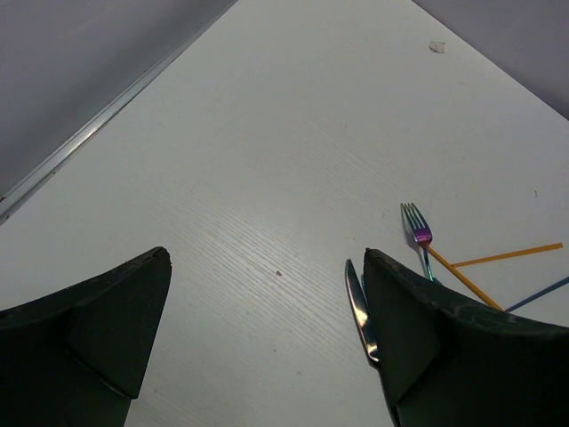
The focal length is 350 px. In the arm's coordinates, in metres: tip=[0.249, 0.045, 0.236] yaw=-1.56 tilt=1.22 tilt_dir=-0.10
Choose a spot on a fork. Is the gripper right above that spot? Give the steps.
Fork: pixel (421, 233)
Going straight down, the gripper lands at: (213, 299)
Gap right in the image ≈ 0.243 m
Gap up in the image ≈ 0.082 m
Image right, in the arm's axes = (cos(yaw), sin(yaw)) = (cos(-1.56), sin(-1.56)) = (0.011, -1.000)
Image up, in the arm's axes = (-sin(yaw), cos(yaw)) = (1.000, 0.011)
Move = gap right × image right + gap up × image up = 0.243 × (0.011, -1.000) + 0.082 × (1.000, 0.011) = (0.085, -0.242) m
Target = tip + move = (0.249, 0.045) + (0.085, -0.242) = (0.334, -0.197) m
Length of the move = √(0.085² + (-0.242)²) = 0.256 m
Lined up (within 0.02 m)? 0.256 ≥ 0.02, so no
